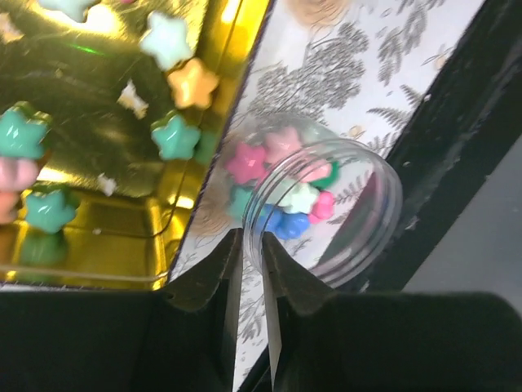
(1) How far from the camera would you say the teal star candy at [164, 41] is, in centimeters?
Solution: 14.2 cm.
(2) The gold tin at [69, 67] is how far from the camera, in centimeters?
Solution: 14.5 cm.
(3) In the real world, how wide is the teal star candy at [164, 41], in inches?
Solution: 0.9 in.
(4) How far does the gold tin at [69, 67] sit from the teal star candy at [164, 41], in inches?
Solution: 1.8 in.
